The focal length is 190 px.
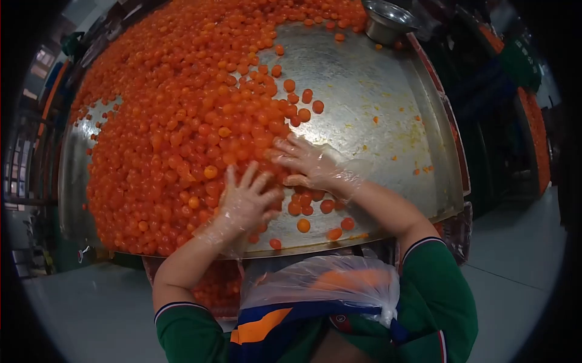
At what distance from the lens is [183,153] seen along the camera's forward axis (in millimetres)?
386

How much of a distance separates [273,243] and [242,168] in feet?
0.598

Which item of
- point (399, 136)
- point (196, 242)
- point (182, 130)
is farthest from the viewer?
point (399, 136)

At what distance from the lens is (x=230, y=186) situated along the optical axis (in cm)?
37.1

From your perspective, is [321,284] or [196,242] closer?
[321,284]

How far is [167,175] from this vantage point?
389mm

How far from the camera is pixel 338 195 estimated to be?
383 mm

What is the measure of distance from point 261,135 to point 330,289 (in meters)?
0.318

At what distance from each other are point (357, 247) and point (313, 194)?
0.186 m

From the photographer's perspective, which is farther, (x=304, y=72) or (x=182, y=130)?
(x=304, y=72)

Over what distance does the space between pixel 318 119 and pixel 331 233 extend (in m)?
0.278

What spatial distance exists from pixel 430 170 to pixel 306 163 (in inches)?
14.44

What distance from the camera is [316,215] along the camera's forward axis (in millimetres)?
423

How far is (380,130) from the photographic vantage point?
43.1cm

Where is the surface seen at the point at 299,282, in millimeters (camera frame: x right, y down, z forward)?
(15, 131, 220)

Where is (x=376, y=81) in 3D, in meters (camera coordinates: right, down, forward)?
(0.261, -0.300, 0.443)

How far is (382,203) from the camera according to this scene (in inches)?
12.56

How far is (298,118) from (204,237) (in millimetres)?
341

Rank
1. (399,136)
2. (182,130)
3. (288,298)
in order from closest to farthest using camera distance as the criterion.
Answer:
(288,298), (182,130), (399,136)

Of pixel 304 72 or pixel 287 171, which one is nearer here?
pixel 287 171

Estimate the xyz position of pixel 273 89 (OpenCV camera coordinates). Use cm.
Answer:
(-4.0, -25.2, 45.0)

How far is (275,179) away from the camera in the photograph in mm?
399

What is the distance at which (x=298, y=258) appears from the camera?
1.226 ft
